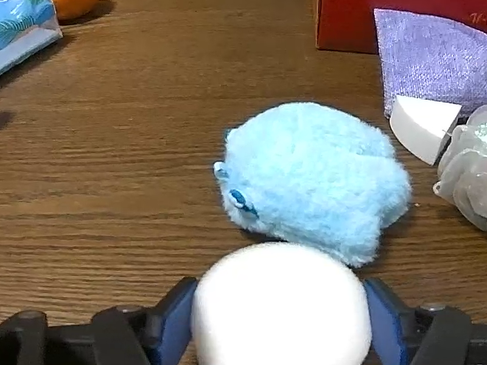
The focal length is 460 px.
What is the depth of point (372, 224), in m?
0.182
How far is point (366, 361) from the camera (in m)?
0.163
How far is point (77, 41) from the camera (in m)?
0.347
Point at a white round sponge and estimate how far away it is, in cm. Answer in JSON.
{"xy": [280, 320], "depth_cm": 13.2}
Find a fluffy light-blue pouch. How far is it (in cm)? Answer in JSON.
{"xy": [307, 174], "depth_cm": 18.5}
